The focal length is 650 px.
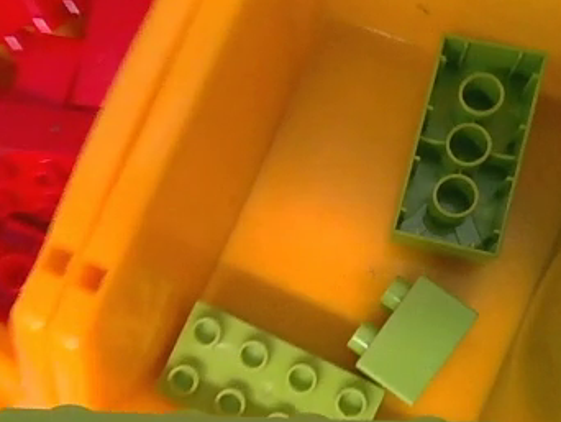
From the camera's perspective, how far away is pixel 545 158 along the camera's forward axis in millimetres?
217

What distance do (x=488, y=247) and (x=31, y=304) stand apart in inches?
5.12

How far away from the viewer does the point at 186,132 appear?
15.4 cm

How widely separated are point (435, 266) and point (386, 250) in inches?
0.66

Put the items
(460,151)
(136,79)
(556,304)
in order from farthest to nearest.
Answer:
(460,151)
(556,304)
(136,79)

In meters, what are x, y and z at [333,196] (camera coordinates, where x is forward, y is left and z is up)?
(0.222, -0.018, 0.005)

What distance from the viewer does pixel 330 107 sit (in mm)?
228

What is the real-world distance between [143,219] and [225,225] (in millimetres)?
64

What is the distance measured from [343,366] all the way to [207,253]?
5.8 cm

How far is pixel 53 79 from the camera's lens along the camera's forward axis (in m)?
0.208

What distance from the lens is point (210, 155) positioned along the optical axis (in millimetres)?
174

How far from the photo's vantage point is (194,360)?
0.640 feet

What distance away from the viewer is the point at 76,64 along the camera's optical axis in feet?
0.683

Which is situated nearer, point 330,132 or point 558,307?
point 558,307

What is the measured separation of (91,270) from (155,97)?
43mm

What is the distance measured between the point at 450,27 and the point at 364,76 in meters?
0.033

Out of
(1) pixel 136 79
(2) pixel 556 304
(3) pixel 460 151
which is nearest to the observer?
(1) pixel 136 79

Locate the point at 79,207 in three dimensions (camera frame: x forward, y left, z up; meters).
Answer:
(0.151, 0.048, 0.001)

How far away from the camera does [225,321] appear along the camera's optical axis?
19.7 centimetres

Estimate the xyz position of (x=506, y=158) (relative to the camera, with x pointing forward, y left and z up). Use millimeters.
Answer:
(198, -67, 15)

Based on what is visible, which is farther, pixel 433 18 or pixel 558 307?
pixel 433 18

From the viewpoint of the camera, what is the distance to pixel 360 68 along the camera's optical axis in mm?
230

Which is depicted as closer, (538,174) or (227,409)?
(227,409)
